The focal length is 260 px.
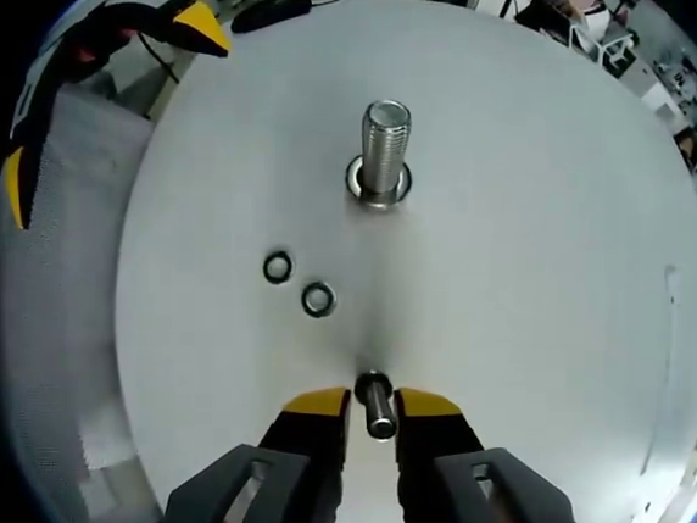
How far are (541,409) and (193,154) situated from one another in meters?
0.32

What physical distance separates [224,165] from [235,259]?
2.93 inches

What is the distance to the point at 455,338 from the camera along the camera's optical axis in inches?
5.10

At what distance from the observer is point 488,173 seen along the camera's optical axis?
0.15 m

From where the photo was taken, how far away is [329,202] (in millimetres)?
152

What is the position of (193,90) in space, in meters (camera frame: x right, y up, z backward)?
(-0.171, 0.188, -0.197)

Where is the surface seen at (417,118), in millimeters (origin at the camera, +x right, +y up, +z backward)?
(49, 106, -165)

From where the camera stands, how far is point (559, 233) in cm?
14.0

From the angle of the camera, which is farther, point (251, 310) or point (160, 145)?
point (160, 145)

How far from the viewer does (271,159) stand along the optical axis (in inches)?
6.39

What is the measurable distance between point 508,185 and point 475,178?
26mm

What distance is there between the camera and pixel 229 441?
12.1 cm

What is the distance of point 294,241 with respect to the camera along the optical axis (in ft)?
0.48

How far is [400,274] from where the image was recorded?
13.9 centimetres

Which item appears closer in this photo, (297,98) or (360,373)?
(360,373)

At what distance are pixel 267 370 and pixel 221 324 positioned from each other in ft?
0.13
